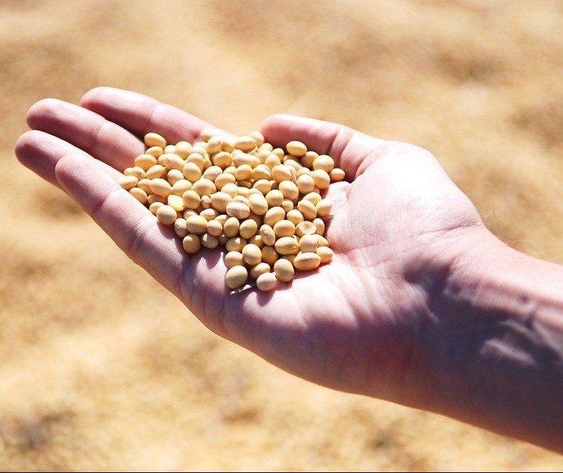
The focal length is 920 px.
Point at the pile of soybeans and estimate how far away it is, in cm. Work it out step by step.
Pixel: (239, 201)
Opposite edges: (133, 165), (327, 240)
Span in the image = sqrt((327 - 133)^2 + (240 - 165)^2) = 208 px
Physical span: about 8.2 cm
Distance from the camera = focal length * physical span / span in the image = 920 * 8.2 / 208 = 36.3 cm
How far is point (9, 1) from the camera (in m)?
0.504
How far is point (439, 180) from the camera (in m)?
0.346
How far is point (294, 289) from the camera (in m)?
0.333
